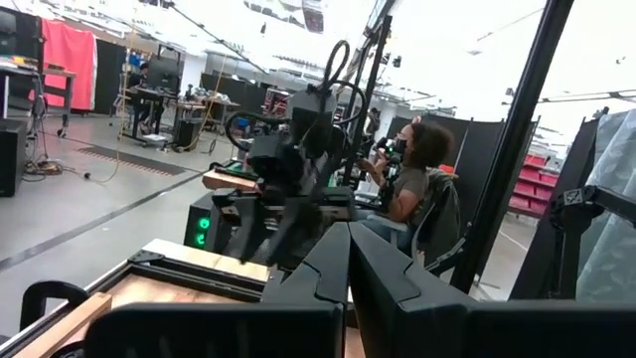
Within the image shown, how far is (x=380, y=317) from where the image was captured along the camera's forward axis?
6.9 centimetres

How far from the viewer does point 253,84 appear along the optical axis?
530.9 cm

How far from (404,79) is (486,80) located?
44.83 inches

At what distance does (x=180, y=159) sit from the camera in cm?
506.6

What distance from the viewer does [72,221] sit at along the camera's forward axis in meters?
2.600

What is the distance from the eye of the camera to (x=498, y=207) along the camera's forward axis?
67.5cm

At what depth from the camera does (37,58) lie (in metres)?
3.598

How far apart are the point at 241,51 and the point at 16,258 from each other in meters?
4.148

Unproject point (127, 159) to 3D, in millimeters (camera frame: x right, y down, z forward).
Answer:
(-2699, -308, 4489)

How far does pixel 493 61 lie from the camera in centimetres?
448.6

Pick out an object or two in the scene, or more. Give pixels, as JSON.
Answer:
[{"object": "shelf", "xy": [531, 187]}]

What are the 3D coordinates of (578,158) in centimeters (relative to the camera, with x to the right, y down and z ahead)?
(188.5, -16.7, 231.9)

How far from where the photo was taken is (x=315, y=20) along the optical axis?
16.011 ft

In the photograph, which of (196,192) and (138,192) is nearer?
(138,192)

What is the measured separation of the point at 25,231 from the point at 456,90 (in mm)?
5161

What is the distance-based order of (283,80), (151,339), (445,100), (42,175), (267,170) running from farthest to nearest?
1. (283,80)
2. (445,100)
3. (42,175)
4. (267,170)
5. (151,339)

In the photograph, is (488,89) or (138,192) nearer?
(138,192)

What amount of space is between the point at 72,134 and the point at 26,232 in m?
3.195
